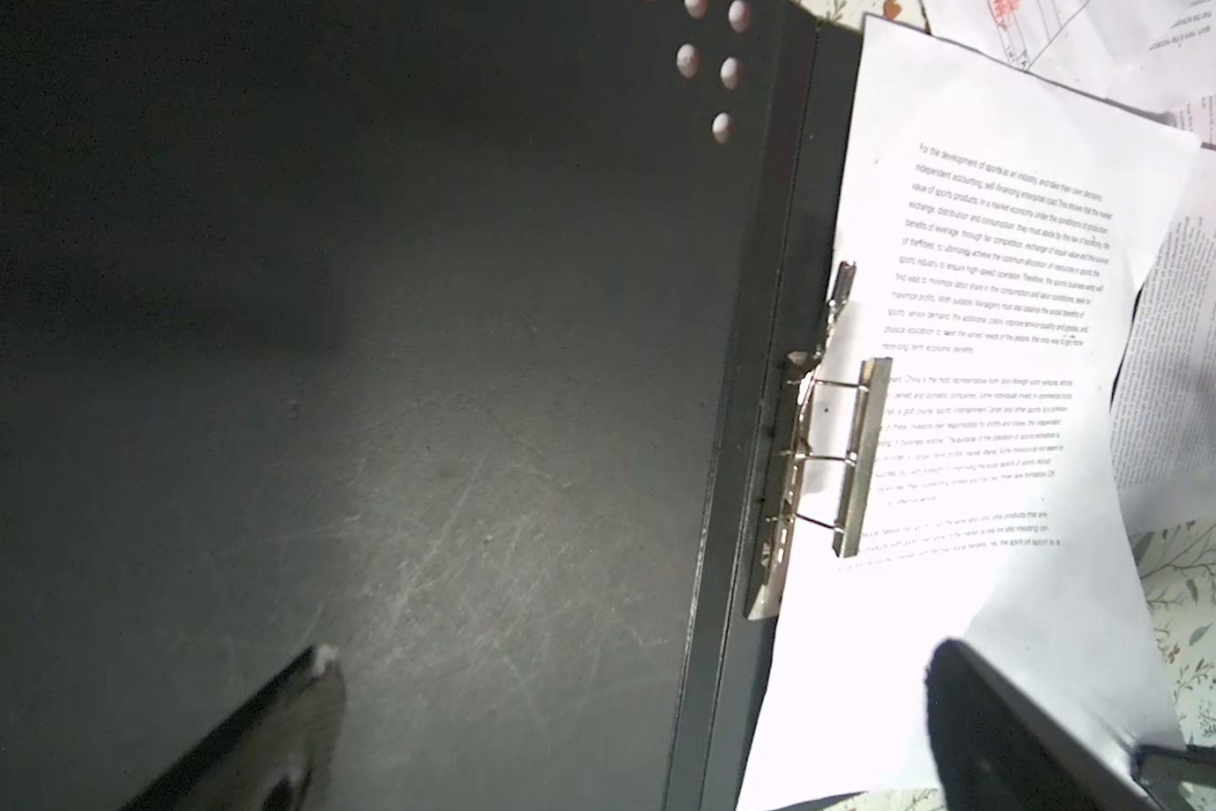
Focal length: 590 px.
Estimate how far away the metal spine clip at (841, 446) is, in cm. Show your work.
True span ~ 2.9 cm
Opposite edges: (790, 439), (875, 451)
Apparent span = sqrt((875 - 790)**2 + (451 - 439)**2) = 86 px
Distance from the camera = focal length * true span / apparent span = 590 * 2.9 / 86 = 19.9 cm
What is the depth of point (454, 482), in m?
0.165
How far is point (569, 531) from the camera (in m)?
0.184
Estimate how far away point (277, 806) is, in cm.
8.0
